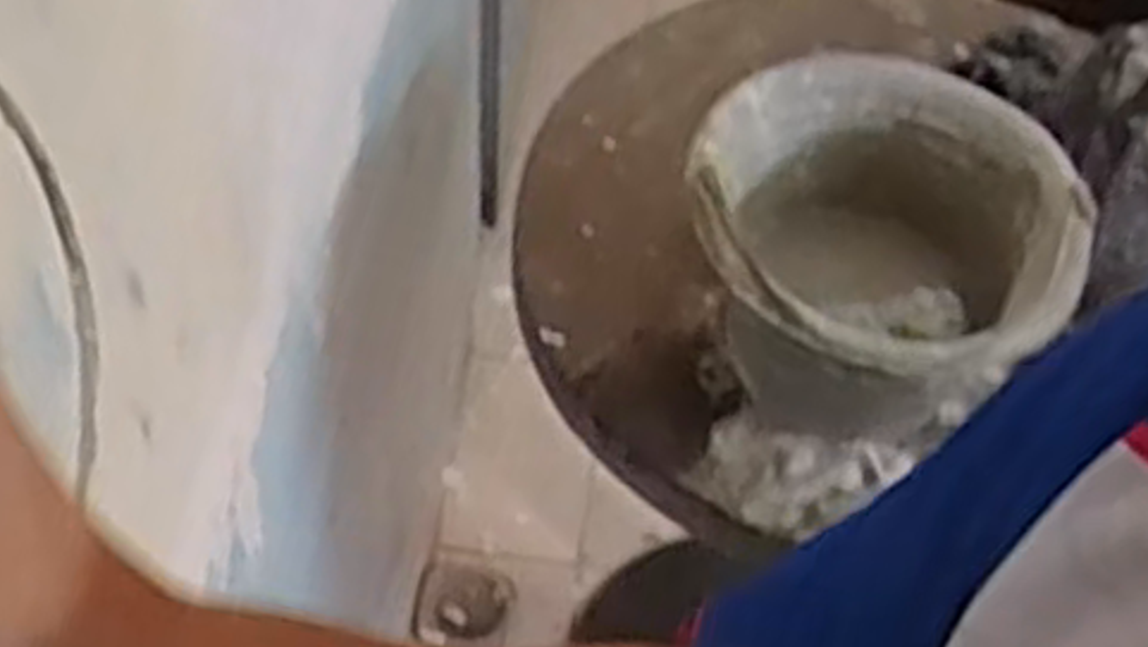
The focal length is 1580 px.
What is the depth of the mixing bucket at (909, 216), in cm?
102.5
